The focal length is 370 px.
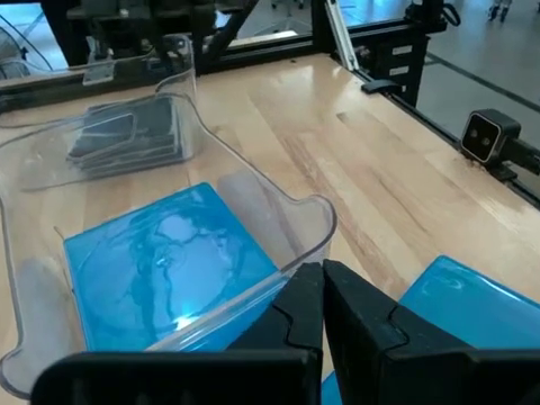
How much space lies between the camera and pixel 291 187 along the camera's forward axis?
15.36 inches

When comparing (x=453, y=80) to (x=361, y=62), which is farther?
(x=453, y=80)

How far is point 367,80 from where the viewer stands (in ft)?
1.96

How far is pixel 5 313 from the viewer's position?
29.4 centimetres

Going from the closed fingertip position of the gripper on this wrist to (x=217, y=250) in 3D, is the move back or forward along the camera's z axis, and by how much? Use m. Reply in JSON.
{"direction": "forward", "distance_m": 0.174}

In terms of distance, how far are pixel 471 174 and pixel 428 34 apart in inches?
19.52

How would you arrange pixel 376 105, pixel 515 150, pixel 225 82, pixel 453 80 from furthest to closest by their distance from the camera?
pixel 453 80 → pixel 225 82 → pixel 376 105 → pixel 515 150

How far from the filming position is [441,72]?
2.59 meters

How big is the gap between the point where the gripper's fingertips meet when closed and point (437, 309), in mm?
179

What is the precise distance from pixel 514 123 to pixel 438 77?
8.216ft

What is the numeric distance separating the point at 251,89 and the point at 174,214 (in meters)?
0.34

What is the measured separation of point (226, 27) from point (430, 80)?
228.2 cm

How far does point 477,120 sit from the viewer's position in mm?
375

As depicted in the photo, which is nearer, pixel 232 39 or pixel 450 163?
pixel 450 163

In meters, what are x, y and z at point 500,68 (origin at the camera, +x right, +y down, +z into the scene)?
(1.653, -0.966, 2.542)

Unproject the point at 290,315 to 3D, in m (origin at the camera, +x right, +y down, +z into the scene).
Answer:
(0.004, 0.022, 0.070)

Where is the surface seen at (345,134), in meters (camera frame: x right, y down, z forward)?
(0.098, -0.087, 0.465)

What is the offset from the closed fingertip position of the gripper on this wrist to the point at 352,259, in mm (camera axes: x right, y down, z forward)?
(56, 28, 196)

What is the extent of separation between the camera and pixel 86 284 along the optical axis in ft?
0.88

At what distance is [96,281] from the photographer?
26.8 cm

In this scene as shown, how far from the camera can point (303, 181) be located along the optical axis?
395 mm

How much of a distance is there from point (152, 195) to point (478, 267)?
1.055 feet

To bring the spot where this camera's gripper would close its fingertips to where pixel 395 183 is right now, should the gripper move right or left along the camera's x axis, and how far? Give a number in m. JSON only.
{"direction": "right", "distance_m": 0.117}

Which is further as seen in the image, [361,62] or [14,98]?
[361,62]

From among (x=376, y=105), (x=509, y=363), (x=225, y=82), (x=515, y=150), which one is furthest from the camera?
(x=225, y=82)

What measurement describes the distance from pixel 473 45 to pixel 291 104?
310.8 cm

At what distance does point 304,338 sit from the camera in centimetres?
6.1
